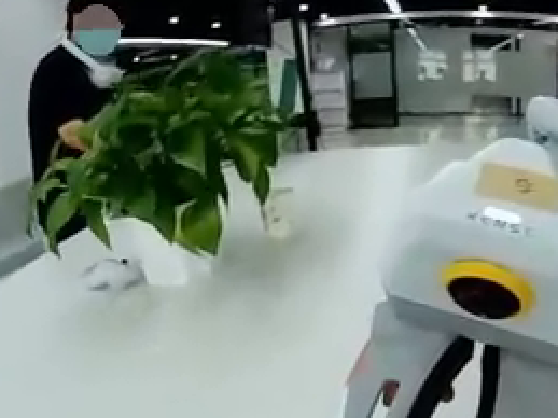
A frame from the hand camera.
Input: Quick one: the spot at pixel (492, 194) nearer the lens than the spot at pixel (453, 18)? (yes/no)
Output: yes
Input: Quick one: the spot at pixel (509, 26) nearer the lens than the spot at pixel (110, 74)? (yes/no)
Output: no
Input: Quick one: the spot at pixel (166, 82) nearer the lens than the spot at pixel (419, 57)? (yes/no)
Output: yes
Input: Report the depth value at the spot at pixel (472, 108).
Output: approx. 5.82 m
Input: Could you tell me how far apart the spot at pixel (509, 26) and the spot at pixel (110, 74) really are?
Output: approx. 5.79 m
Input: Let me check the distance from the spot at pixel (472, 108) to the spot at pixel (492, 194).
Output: approx. 6.40 m
